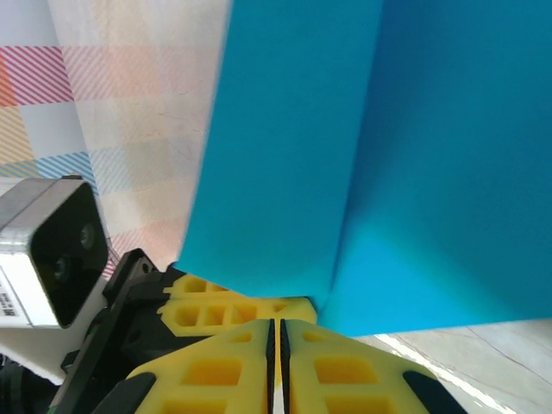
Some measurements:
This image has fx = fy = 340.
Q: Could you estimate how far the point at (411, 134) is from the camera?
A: 9.6 centimeters
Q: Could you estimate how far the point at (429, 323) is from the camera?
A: 10.8 centimeters
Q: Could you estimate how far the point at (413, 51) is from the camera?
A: 8.9 centimeters
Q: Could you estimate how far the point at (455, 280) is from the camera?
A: 9.7 centimeters
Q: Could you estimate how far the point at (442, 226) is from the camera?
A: 9.6 centimeters
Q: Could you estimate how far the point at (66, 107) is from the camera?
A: 57.8 centimeters
